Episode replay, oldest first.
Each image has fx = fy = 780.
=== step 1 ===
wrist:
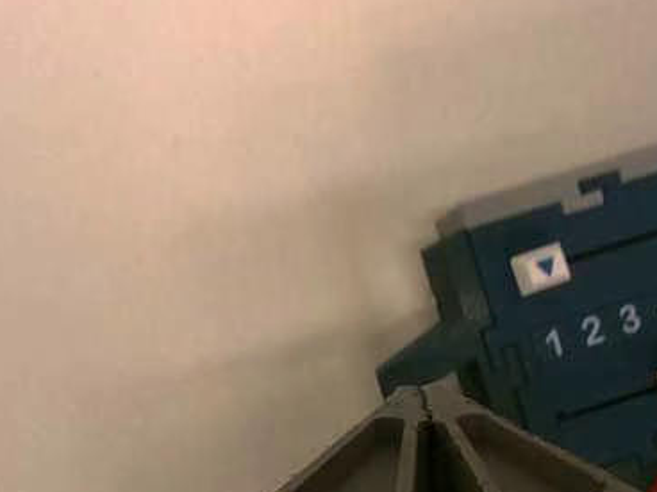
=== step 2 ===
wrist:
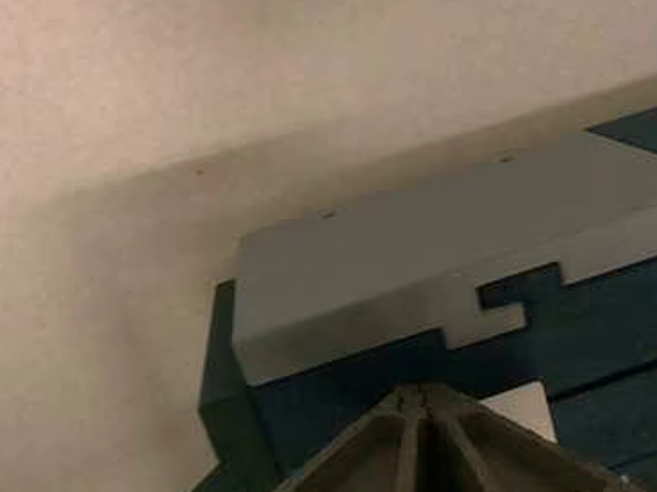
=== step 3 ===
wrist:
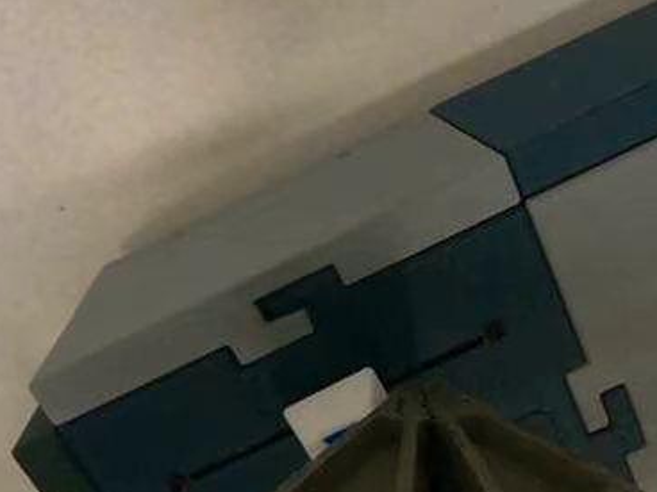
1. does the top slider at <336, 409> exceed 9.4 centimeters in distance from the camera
Yes.
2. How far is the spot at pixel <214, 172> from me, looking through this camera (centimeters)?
Approximately 22 centimeters.
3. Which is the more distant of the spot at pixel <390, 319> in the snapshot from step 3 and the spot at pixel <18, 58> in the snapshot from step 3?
The spot at pixel <18, 58> in the snapshot from step 3.
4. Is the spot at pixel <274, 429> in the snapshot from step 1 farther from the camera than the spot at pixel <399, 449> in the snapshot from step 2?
Yes.
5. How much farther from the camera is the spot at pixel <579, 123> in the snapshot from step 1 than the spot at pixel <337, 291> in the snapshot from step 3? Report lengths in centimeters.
23 centimeters.
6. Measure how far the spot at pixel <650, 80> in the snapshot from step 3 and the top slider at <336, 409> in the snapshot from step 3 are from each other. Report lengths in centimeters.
Approximately 8 centimeters.
